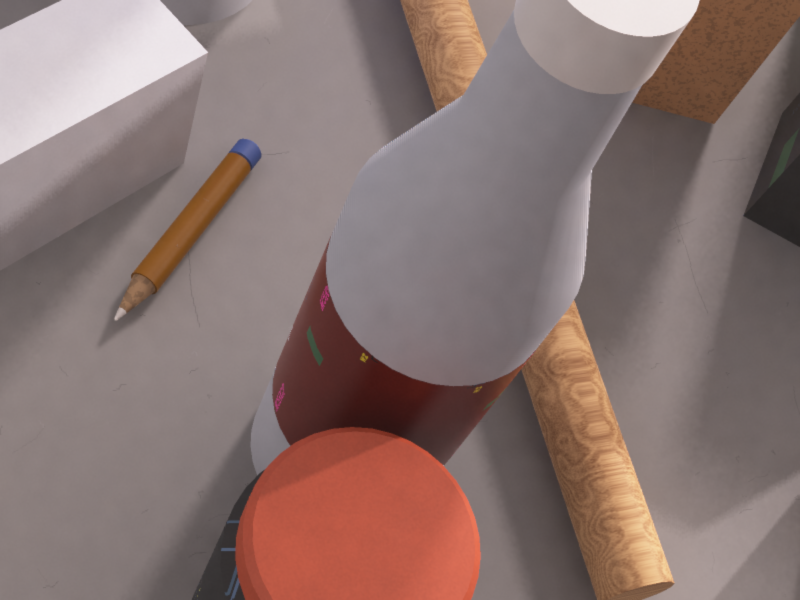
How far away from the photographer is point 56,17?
1.344 ft

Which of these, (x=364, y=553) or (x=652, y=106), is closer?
(x=364, y=553)

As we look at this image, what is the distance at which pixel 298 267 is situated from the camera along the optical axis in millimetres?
464

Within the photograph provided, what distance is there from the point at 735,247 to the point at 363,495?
0.830ft

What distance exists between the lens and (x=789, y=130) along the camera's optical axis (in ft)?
1.733

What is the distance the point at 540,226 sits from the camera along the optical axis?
28.4cm

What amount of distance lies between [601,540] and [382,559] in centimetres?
12.8

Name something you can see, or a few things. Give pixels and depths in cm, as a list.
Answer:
- pen (190, 224): 44.9 cm

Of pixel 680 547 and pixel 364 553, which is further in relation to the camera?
pixel 680 547

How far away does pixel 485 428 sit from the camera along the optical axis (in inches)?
17.84

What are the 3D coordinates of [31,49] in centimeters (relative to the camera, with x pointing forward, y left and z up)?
(40.2, 11.1, 7.6)

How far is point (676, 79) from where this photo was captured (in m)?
0.525

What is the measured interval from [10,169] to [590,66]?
20.7cm

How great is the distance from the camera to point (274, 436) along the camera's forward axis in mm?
397

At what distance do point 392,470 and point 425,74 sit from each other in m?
0.223

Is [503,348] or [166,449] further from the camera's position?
[166,449]

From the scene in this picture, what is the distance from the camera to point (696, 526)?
1.498 feet

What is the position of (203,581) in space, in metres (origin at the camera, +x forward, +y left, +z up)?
(0.356, 0.053, -0.075)
